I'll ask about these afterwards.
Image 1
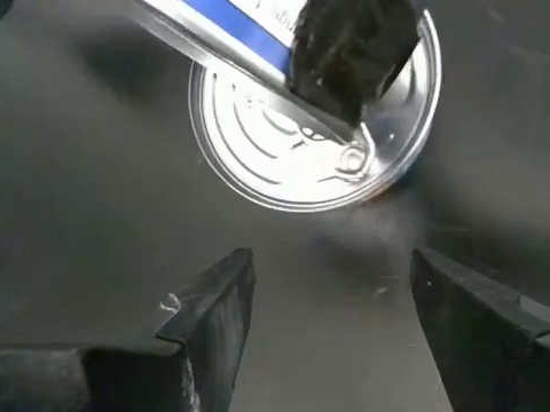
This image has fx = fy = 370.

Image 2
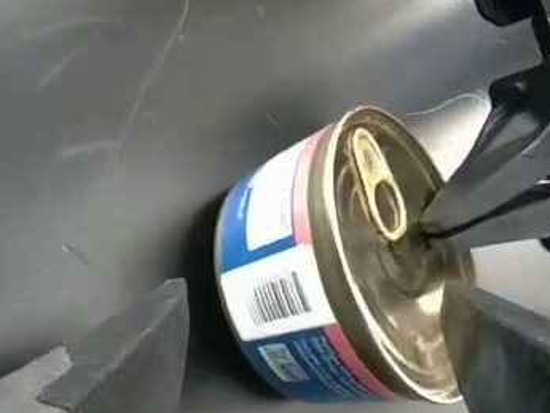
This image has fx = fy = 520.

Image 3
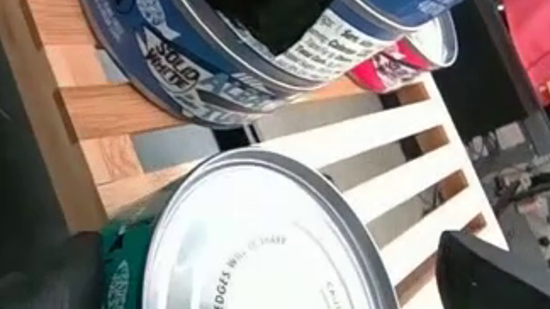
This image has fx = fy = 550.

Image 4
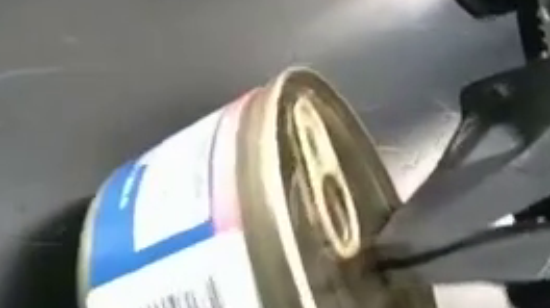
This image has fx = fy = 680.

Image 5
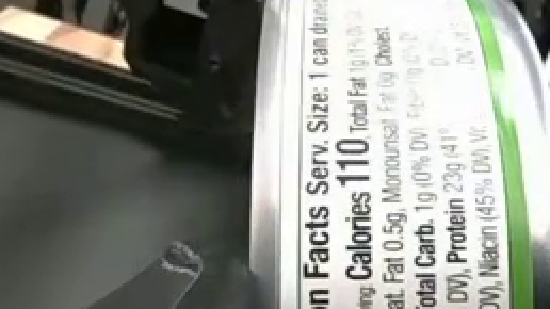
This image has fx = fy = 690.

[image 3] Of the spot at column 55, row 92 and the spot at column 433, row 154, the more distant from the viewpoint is the spot at column 433, row 154.
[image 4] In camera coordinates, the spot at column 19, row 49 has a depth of 151mm.
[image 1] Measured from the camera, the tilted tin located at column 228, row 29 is 71mm away.
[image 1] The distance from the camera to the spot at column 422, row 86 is 141mm.
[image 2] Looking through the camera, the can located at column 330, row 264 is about 122mm away.
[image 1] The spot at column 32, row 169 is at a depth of 229mm.
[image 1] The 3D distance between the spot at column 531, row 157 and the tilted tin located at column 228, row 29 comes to 120mm.
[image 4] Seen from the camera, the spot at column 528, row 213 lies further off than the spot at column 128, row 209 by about 60mm.
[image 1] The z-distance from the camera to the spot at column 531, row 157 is 130mm.
